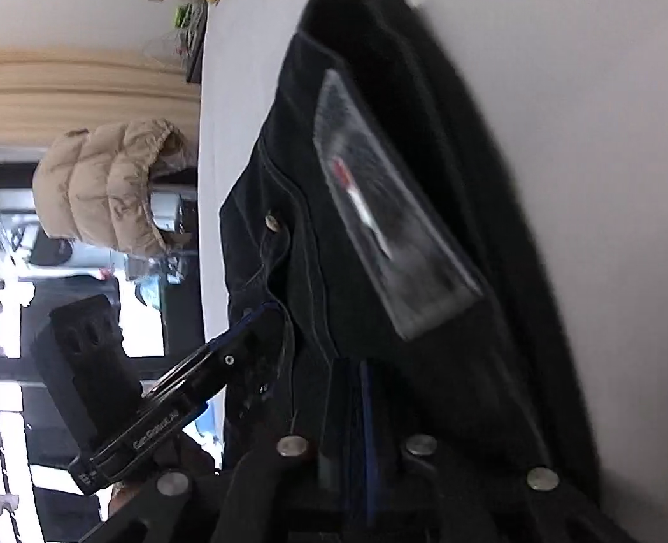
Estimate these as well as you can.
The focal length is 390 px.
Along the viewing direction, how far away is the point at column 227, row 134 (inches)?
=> 20.0 in
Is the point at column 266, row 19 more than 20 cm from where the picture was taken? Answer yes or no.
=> Yes
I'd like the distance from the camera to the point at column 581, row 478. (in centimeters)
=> 8.6 cm
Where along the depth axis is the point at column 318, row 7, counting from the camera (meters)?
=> 0.130 m
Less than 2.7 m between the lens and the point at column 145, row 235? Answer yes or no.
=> Yes
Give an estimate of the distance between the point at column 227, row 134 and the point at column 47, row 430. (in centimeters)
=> 285.1 cm
